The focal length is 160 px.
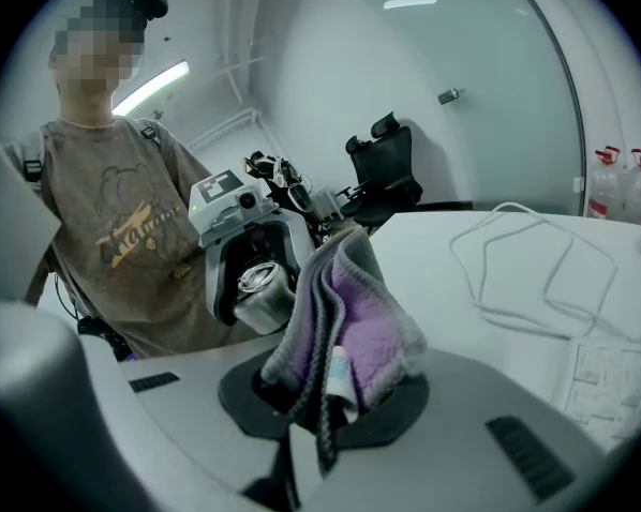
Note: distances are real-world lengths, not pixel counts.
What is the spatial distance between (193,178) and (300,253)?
0.977 feet

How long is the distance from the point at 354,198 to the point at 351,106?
1117mm

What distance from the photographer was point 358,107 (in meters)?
1.331

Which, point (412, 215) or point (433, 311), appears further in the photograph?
point (412, 215)

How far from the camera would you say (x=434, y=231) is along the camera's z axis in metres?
0.242

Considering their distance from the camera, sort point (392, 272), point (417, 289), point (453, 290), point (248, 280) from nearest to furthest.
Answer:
1. point (248, 280)
2. point (453, 290)
3. point (417, 289)
4. point (392, 272)

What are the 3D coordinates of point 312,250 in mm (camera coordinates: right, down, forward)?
(-7, -5, 135)

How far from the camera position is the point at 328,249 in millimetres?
118

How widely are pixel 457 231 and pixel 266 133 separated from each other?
4.058 metres

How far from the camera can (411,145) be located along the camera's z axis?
1087mm

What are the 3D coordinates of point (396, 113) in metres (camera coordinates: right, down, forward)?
(0.698, -1.328, 1.105)

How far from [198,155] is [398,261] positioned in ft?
13.340

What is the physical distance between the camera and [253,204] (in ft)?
0.545

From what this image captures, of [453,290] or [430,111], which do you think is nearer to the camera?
[453,290]

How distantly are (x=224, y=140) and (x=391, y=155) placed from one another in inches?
132.18

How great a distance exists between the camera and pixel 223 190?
163 mm

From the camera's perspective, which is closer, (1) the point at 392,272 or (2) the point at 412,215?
(1) the point at 392,272

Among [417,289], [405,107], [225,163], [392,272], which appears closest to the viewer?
[417,289]

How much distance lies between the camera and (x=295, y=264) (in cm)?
12.2

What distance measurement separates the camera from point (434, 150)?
1.103 meters

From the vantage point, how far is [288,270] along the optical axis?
0.121 m

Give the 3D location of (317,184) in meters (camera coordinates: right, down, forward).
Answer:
(-0.060, -1.455, 3.125)

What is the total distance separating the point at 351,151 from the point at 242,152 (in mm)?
2482
